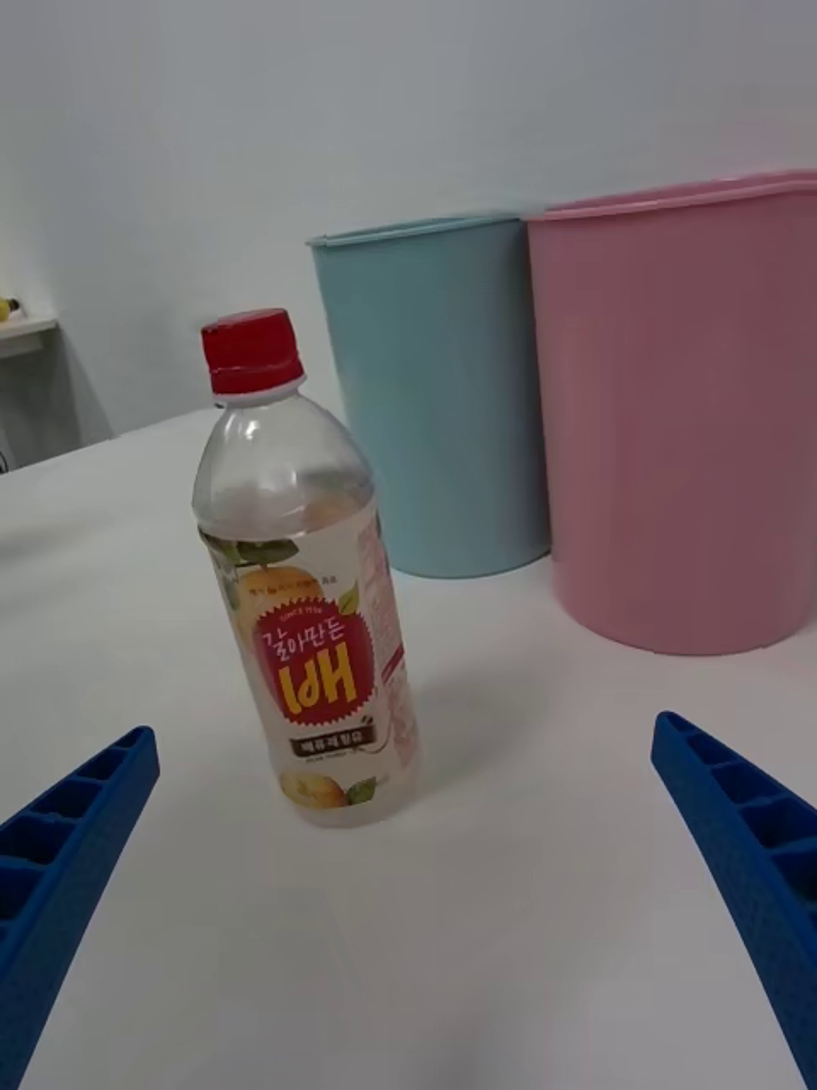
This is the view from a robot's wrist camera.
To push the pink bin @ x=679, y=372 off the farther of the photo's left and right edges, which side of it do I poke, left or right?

right

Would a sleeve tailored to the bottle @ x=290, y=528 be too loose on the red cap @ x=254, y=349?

yes

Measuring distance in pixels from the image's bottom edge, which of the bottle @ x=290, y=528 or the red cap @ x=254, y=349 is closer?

the bottle

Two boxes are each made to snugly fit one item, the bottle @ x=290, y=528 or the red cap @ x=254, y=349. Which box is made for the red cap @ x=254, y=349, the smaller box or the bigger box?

the smaller box

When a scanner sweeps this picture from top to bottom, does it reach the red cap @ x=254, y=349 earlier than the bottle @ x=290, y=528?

yes

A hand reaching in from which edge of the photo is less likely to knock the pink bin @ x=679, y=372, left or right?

left

